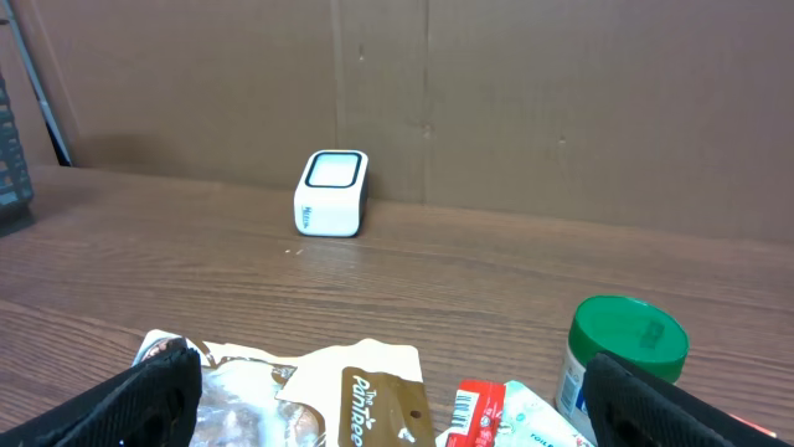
> Distance from the jaw tips to the barcode seen at column 467, row 397 along the approach axis, in cm? Round it.
13
> Distance from the jaw tips to the dark green ribbed cap seen at column 624, row 327 along the approach axis, in cm? Round it.
13
> What's the left-right and up-down distance between where the gripper is pointing and the barcode seen at column 467, row 397, in cm? Round it. Use signs: + is left and up.
-5, -15
